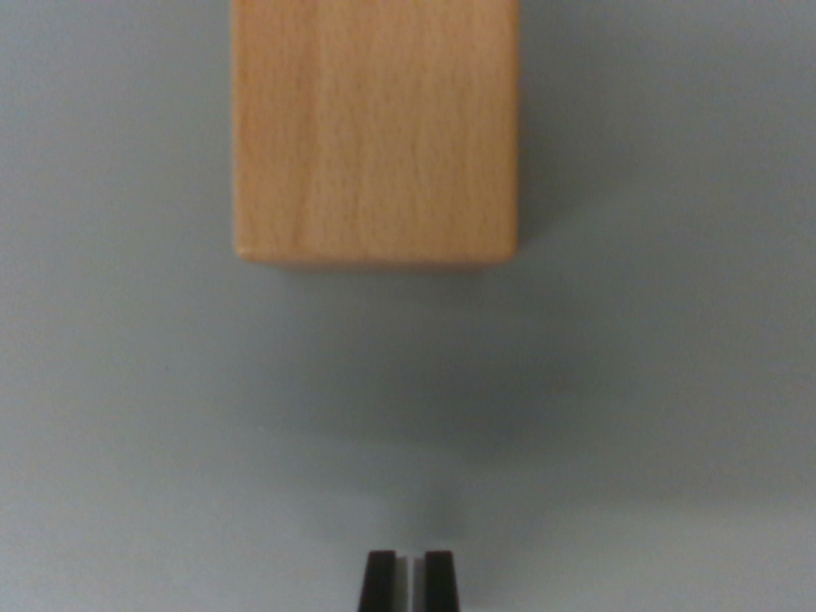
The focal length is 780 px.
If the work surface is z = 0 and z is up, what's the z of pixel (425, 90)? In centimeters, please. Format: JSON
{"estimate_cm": 4.4}
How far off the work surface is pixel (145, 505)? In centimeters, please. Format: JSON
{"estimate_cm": 0.0}
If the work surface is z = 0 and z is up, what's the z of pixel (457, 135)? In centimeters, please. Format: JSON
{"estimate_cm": 4.4}
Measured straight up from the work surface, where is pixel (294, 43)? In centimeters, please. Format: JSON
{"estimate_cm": 4.4}
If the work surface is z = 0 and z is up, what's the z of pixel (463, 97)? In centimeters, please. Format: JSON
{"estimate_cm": 4.4}
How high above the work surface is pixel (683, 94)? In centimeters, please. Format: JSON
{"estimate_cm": 0.0}
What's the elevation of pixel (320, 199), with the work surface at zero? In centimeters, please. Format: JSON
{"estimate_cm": 4.4}
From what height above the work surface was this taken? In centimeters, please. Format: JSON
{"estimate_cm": 16.4}
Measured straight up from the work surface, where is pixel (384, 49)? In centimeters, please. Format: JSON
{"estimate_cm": 4.4}
